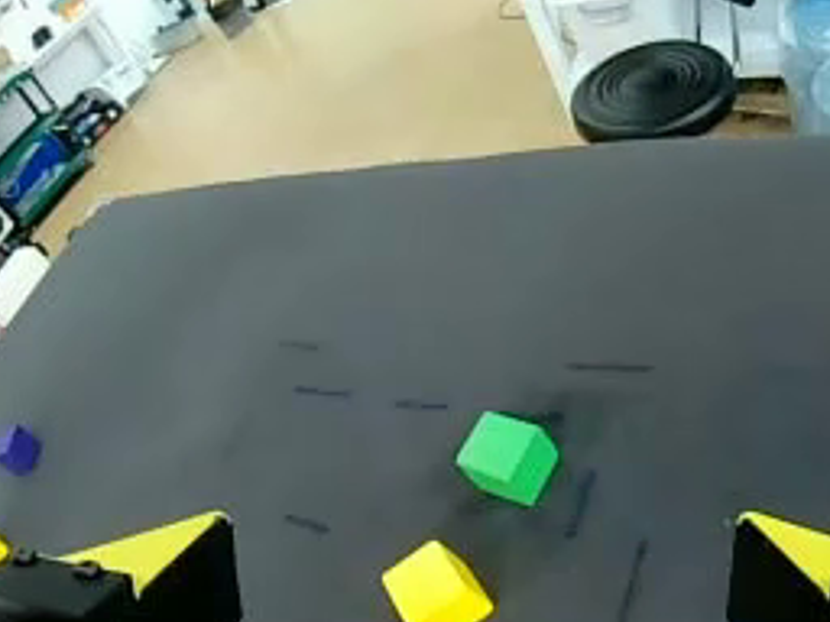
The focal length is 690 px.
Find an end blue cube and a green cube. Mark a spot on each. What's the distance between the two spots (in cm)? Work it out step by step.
End blue cube: at (14, 451), depth ≈ 46.7 cm
Green cube: at (510, 455), depth ≈ 29.5 cm
Gap across the image ≈ 42.9 cm
Depth gap = 46.7 - 29.5 = 17.2 cm
Total distance = √(gap across the image² + depth gap²) = √(42.9² + 17.2²) = 46.2 cm
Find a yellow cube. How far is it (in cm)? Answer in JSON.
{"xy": [432, 584], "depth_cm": 26.3}
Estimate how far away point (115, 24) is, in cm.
381.9
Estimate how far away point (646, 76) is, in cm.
122.1
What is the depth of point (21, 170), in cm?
309.6
